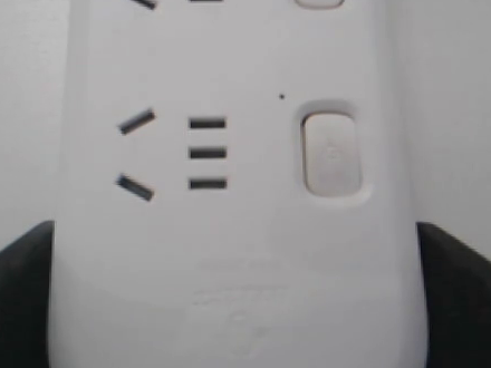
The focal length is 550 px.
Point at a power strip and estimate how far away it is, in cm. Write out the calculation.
Pixel: (238, 286)
Opposite edges: (61, 162), (404, 162)
Size in the image = 404 - 61 = 343 px
True size: about 6.6 cm
Depth = focal length * true size / size in the image = 550 * 6.6 / 343 = 10.6 cm
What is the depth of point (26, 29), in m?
0.150
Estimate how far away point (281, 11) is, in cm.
11.4
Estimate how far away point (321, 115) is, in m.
0.108
